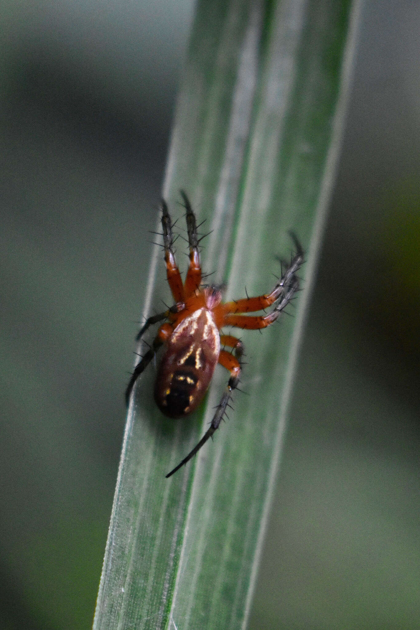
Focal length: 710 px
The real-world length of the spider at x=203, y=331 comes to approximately 15mm.
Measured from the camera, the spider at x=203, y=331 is 41mm away.
